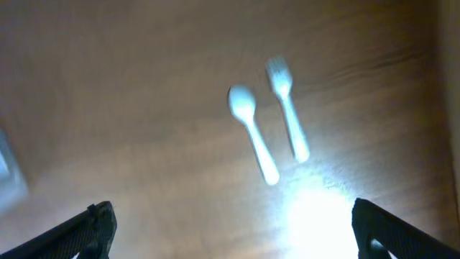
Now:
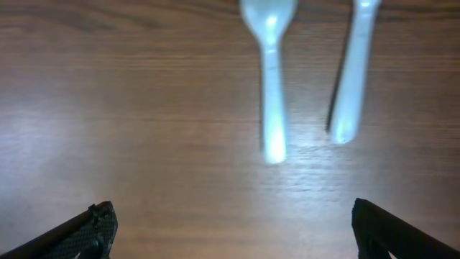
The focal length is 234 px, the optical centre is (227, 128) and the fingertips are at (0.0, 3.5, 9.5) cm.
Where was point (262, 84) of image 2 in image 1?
[252, 142]
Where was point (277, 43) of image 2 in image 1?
[253, 120]
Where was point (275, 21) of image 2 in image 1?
[248, 110]
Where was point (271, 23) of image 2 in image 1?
[246, 111]
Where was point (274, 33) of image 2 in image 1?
[250, 115]
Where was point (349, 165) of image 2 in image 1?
[316, 172]
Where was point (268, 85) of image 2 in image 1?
[255, 142]
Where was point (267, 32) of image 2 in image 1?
[246, 116]
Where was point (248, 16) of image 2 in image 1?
[234, 110]
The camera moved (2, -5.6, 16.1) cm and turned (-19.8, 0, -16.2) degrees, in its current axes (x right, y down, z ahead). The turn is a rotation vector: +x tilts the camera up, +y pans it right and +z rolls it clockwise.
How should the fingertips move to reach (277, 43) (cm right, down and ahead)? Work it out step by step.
Same point in image 1: (253, 120)
Lens distortion: small, but the shift is too small to rely on once the turn is undone
Depth ≈ 16.1 cm
Right of the camera = (x - centre x) * depth / focal length = (277 - 227) * 16.1 / 234 = 3.4 cm
Down from the camera = (y - centre y) * depth / focal length = (43 - 128) * 16.1 / 234 = -5.8 cm
From the fingertips = (right, down, depth) - fingertips = (3.4, -5.8, 16.1) - (0.0, 3.5, 9.5) = (3.4, -9.3, 6.6) cm
Between the fingers? no
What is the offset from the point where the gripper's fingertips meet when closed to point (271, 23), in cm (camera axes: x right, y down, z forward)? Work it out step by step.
Same point in image 1: (246, 111)
Lens distortion: small, but the shift is too small to rely on once the turn is undone
Depth ≈ 15.1 cm
Right of the camera = (x - centre x) * depth / focal length = (271 - 227) * 15.1 / 234 = 2.8 cm
Down from the camera = (y - centre y) * depth / focal length = (23 - 128) * 15.1 / 234 = -6.8 cm
From the fingertips = (right, down, depth) - fingertips = (2.8, -6.8, 15.1) - (0.0, 3.5, 9.5) = (2.8, -10.3, 5.6) cm
Between the fingers? no
